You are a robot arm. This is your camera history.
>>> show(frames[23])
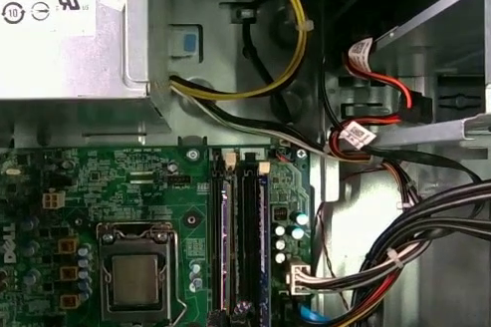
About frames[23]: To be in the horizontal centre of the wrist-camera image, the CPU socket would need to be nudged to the right.
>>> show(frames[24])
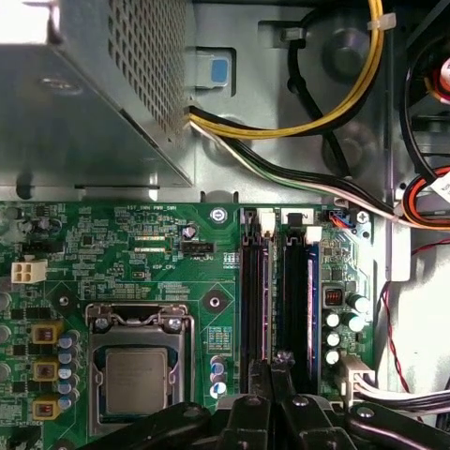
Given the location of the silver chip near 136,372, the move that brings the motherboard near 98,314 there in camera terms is 1.9 cm to the right, 2.8 cm down and 0.2 cm back.
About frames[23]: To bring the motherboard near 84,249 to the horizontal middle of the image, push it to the right.
